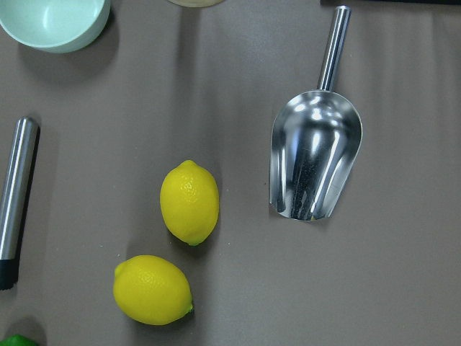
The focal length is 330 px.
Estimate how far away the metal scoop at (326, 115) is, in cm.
35.5
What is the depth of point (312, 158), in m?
0.372
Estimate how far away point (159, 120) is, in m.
0.417
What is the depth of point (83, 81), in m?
0.427
